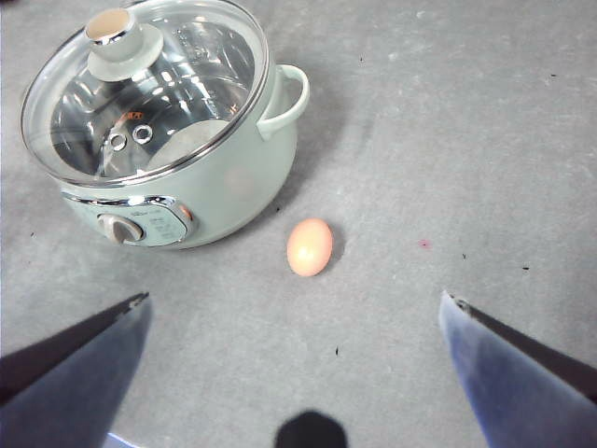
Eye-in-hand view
### If a plate must go to the left of both the egg at x=310, y=245 and the lid in the image, which one must it go beside, the egg at x=310, y=245 or the lid?
The lid

### With x increasing toward the image's left edge, which of the lid or the egg at x=310, y=245 has the larger x?
The lid

